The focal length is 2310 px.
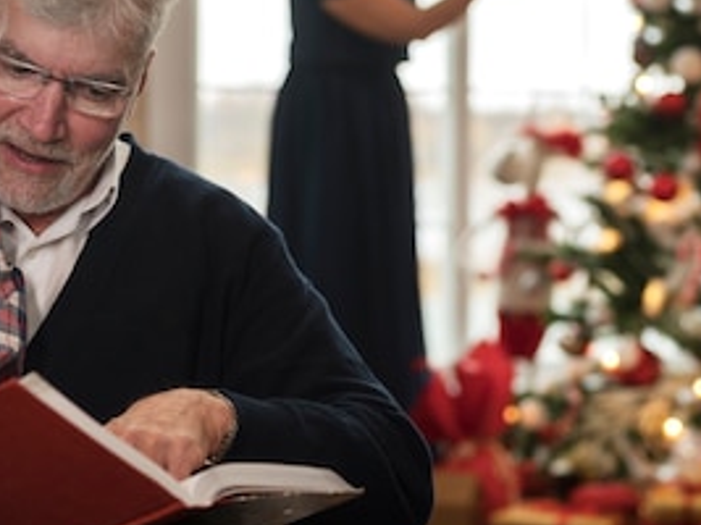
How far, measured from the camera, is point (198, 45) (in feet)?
19.7

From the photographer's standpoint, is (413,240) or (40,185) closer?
(40,185)

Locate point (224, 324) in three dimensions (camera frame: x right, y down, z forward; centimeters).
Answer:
(-13, 6, 240)

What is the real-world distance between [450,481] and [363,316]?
426 mm

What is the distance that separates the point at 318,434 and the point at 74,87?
415mm

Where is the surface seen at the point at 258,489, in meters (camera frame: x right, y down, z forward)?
(-0.08, 0.19, 1.99)

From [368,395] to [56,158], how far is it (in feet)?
1.30

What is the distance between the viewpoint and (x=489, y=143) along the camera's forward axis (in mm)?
6434

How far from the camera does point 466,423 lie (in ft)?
17.8

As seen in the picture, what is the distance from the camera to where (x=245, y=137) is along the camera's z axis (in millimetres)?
6113

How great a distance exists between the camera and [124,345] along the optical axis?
2340 mm

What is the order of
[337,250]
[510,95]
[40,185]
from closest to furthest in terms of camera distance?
[40,185], [337,250], [510,95]

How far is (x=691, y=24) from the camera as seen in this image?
18.1 feet

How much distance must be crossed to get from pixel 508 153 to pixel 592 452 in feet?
2.55

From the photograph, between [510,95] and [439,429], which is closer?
[439,429]

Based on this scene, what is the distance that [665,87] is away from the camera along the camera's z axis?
5.60 metres

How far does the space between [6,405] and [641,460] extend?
378 cm

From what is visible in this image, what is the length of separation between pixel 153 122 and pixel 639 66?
123 centimetres

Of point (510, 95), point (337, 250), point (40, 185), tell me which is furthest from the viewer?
point (510, 95)

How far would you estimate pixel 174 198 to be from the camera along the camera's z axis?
95.5 inches

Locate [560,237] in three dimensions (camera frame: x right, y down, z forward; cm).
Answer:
(56, -7, 622)

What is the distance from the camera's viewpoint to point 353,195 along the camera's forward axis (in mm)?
5318

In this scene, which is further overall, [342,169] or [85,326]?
[342,169]
